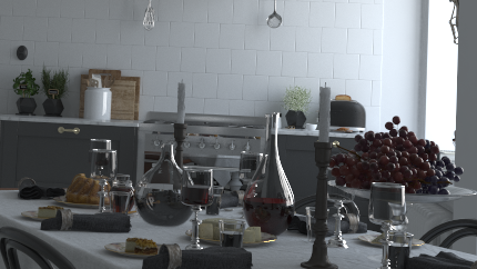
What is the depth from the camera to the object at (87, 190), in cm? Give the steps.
Opposite edges: (65, 193), (110, 199)
Actual span parallel to the image plane ≈ 15.5 cm
Span in the image = √((110 − 65)² + (199 − 193)²) = 45 px
Focal length ≈ 980 px
Depth = focal length × actual span ÷ span in the image = 980 × 15.5 ÷ 45 = 337.6 cm
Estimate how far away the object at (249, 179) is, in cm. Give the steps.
Opposite edges: (253, 153), (241, 205)
Actual span parallel to the image plane ≈ 17.2 cm
Span in the image = √((253 − 241)² + (205 − 153)²) = 53 px
Depth = focal length × actual span ÷ span in the image = 980 × 17.2 ÷ 53 = 318.0 cm
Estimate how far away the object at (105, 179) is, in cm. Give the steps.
Opposite edges: (103, 141), (103, 212)
Actual span parallel to the image plane ≈ 21.9 cm
Span in the image = 212 − 141 = 71 px
Depth = focal length × actual span ÷ span in the image = 980 × 21.9 ÷ 71 = 302.3 cm
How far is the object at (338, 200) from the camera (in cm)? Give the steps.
Opposite edges: (341, 186), (338, 247)
Actual span parallel to the image plane ≈ 16.6 cm
Span in the image = √((341 − 338)² + (247 − 186)²) = 61 px
Depth = focal length × actual span ÷ span in the image = 980 × 16.6 ÷ 61 = 266.7 cm
